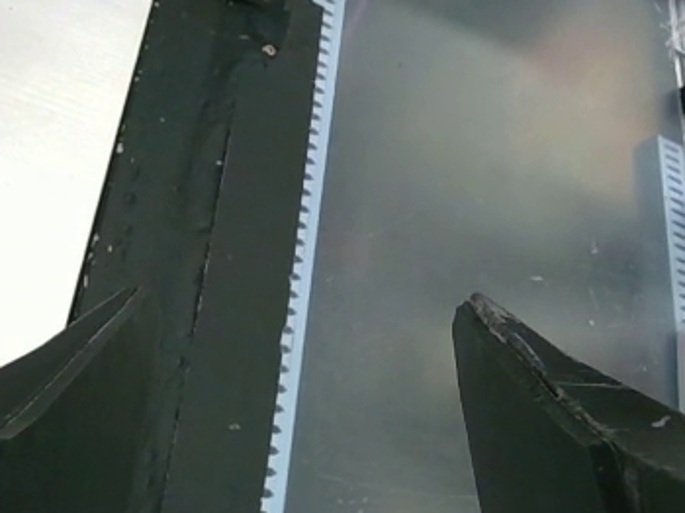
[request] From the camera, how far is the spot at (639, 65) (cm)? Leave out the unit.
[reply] 72.6
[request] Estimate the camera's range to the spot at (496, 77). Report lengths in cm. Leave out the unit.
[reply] 60.1
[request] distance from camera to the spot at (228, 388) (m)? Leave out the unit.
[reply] 0.399
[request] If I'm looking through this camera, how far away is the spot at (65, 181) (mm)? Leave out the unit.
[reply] 384
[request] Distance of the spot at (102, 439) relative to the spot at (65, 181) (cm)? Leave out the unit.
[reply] 29.8
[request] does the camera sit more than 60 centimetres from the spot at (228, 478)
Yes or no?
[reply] No
